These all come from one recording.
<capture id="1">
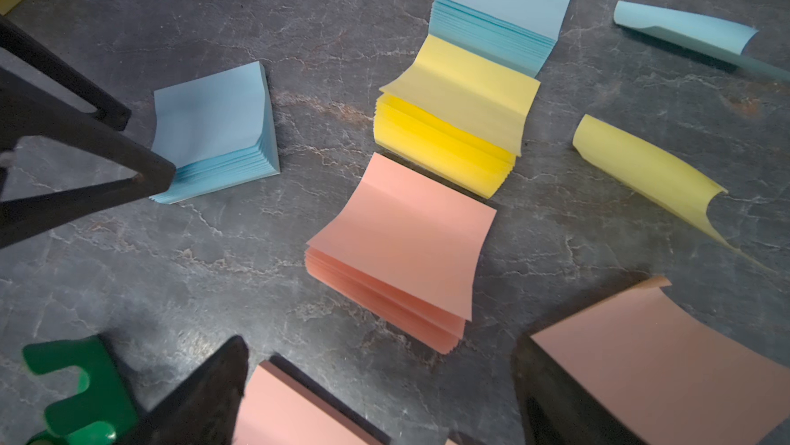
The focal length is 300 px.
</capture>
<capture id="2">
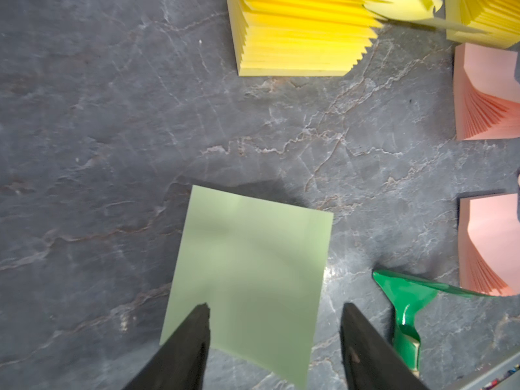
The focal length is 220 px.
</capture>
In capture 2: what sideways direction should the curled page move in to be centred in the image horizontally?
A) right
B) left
B
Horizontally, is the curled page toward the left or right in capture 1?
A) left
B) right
B
